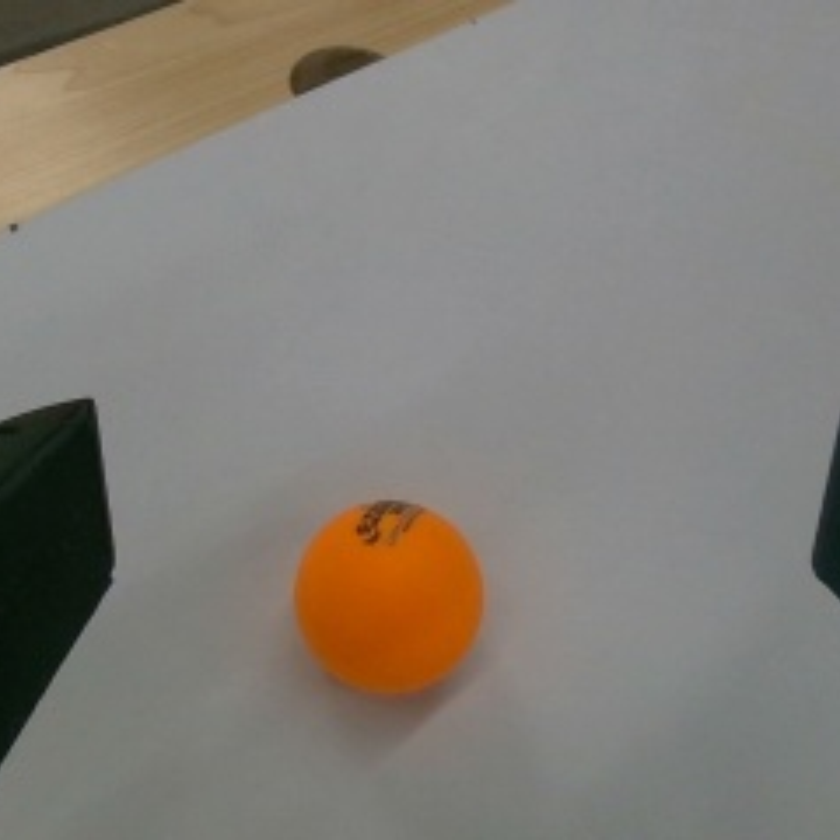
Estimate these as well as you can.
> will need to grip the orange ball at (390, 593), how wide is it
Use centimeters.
I'd put it at 3.9 cm.
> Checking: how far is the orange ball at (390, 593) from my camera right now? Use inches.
That's 5.9 in.
